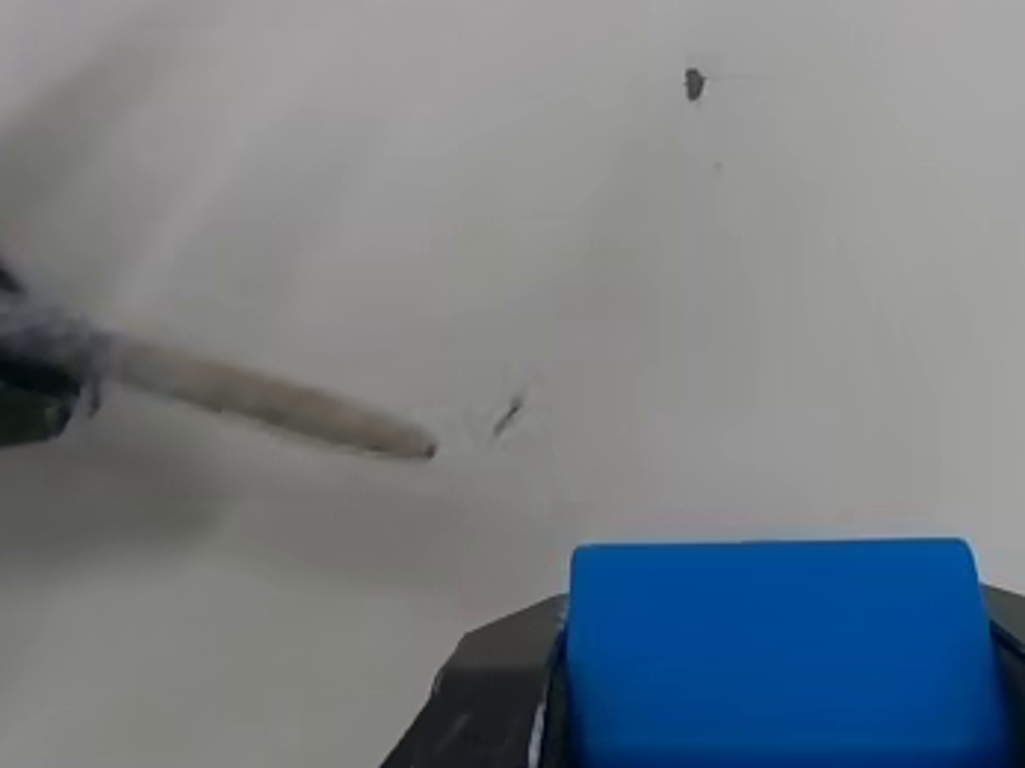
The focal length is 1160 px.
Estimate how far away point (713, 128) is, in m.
0.165
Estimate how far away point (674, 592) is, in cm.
8.2
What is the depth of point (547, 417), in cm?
13.1
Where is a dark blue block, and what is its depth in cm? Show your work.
Location: (787, 704)
Edge pixels: (576, 748), (1004, 736)
Span in pixels = √((1004 - 576)² + (748 - 736)²) = 428 px
Physical span ≈ 2.8 cm
Distance = focal length · physical span / span in pixels = 1160 · 2.8 / 428 = 7.6 cm
